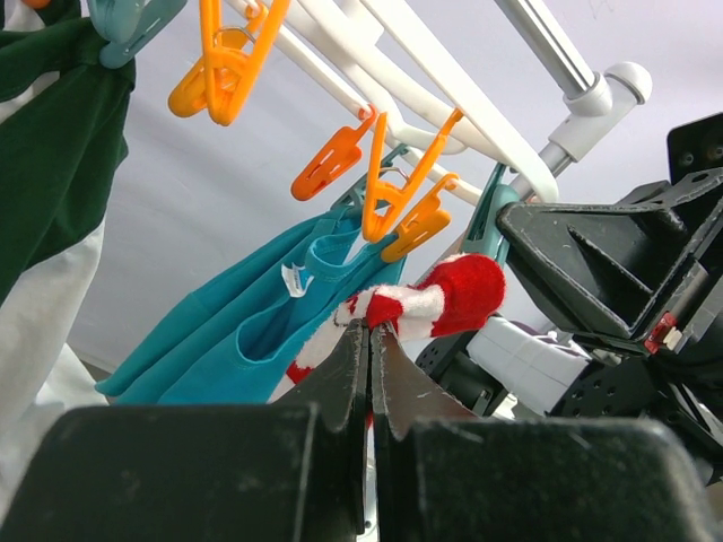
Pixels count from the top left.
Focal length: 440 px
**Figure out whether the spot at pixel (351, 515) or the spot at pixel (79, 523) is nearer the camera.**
spot at pixel (79, 523)

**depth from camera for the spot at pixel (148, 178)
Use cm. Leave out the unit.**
53.3

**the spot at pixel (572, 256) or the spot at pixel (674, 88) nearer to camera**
spot at pixel (572, 256)

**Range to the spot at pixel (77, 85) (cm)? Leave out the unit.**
21.8

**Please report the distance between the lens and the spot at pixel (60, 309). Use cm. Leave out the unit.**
31.0

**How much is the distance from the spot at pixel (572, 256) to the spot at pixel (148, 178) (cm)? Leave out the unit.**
50.1

